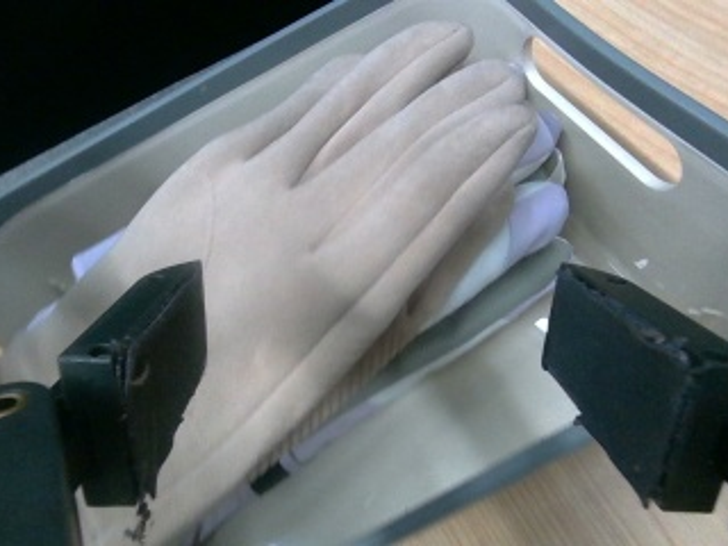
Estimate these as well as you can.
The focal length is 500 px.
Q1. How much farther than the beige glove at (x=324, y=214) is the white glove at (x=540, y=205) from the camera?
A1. 4 centimetres

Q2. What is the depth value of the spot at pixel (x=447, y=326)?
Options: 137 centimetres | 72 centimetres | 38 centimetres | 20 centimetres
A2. 20 centimetres

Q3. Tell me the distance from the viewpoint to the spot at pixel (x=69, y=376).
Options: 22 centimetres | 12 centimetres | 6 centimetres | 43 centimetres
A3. 6 centimetres

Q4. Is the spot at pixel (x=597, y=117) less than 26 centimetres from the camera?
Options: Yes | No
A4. Yes

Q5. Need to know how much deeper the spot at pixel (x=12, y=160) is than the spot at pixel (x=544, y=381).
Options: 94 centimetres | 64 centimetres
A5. 94 centimetres

